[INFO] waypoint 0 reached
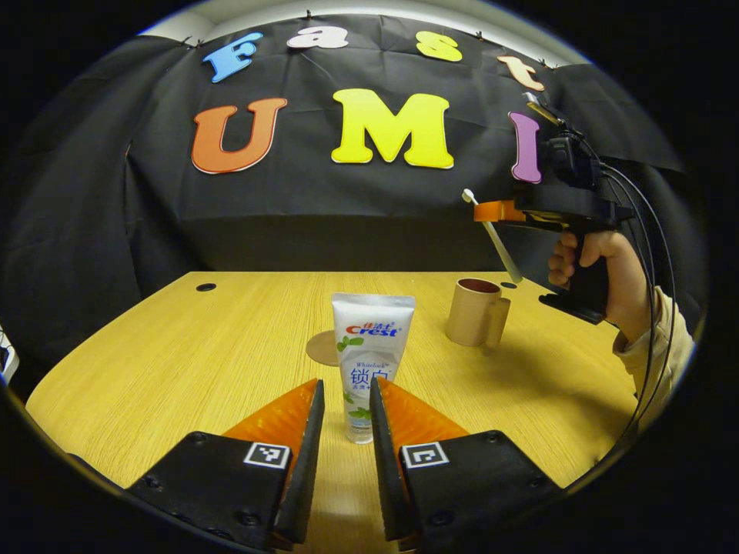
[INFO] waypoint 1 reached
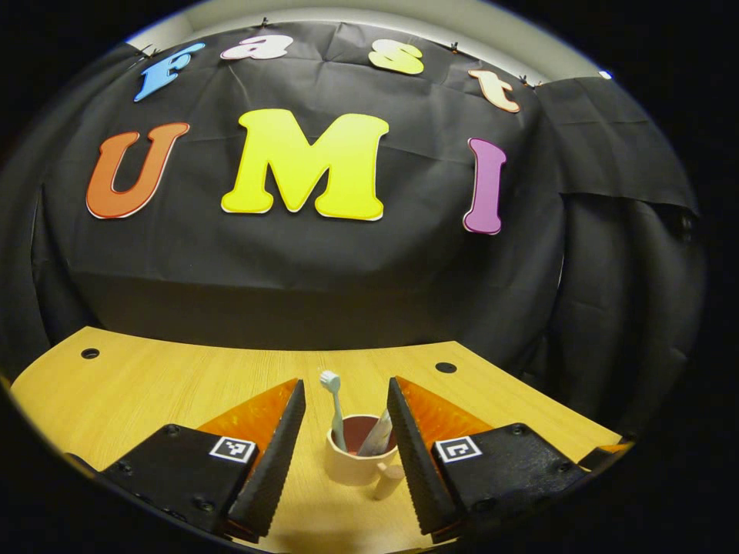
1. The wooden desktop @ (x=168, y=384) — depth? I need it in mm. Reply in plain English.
Estimated at 283 mm.
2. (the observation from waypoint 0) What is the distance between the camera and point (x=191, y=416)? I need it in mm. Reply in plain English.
Close to 161 mm.
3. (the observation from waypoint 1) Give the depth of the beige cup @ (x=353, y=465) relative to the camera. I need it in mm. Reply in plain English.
Close to 165 mm.
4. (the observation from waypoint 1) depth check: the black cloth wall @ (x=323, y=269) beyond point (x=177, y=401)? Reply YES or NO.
YES
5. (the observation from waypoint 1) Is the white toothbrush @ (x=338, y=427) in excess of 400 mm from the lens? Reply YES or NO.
NO
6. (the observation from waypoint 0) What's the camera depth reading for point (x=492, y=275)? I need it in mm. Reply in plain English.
Its depth is about 712 mm.
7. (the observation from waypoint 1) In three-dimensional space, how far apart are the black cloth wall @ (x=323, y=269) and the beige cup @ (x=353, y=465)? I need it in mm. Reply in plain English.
I get 397 mm.
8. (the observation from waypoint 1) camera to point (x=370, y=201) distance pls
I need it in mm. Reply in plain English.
Maybe 494 mm.
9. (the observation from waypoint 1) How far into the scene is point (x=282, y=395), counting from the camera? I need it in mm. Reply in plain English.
It's 114 mm away.
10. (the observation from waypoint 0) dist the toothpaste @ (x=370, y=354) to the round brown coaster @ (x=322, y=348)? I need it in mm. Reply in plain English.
About 218 mm.
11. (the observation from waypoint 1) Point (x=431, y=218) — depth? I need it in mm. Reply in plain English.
Estimated at 539 mm.
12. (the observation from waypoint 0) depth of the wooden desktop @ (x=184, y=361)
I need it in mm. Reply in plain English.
The wooden desktop @ (x=184, y=361) sits about 244 mm away.
